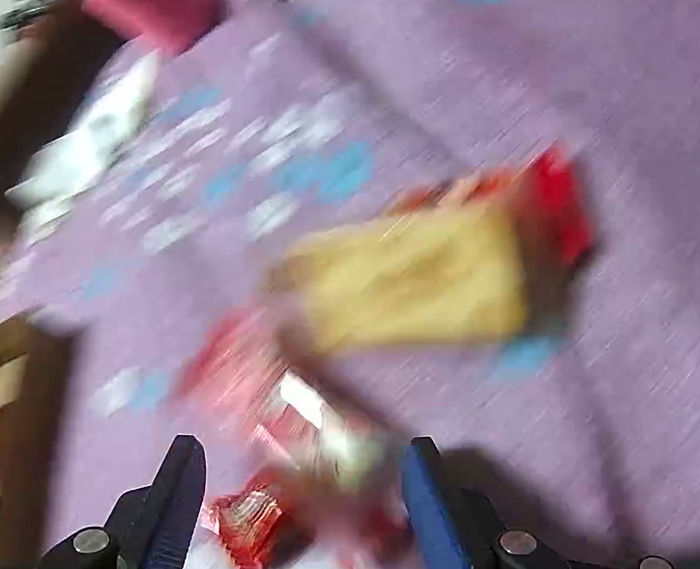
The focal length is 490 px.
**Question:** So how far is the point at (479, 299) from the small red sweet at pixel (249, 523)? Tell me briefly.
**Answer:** About 9.1 centimeters apart.

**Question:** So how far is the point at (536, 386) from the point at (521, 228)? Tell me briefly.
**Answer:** About 4.0 centimeters apart.

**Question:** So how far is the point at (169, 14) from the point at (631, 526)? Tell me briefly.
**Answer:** About 47.0 centimeters apart.

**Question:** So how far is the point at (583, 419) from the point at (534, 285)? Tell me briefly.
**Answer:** About 3.6 centimeters apart.

